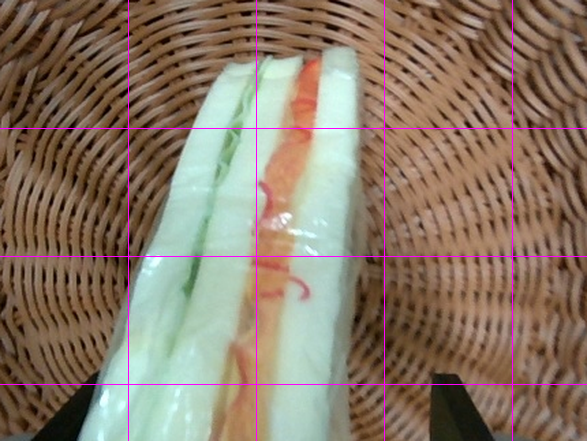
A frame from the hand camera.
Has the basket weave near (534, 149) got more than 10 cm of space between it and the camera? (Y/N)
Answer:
Y.
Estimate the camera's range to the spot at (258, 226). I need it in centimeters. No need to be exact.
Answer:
~13 cm.
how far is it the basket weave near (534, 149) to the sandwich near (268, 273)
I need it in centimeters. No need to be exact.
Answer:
~12 cm.
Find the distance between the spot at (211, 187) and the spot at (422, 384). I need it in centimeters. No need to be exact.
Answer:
~12 cm.
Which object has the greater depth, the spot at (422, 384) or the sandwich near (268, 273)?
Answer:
The spot at (422, 384).
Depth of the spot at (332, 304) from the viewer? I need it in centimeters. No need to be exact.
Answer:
~12 cm.
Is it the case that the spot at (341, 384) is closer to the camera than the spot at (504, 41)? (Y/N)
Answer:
Y.
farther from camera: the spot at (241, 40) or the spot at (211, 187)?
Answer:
The spot at (241, 40).
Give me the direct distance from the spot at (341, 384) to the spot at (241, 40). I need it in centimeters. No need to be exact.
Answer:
~13 cm.
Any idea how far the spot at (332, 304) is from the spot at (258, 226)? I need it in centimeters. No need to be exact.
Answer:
~3 cm.
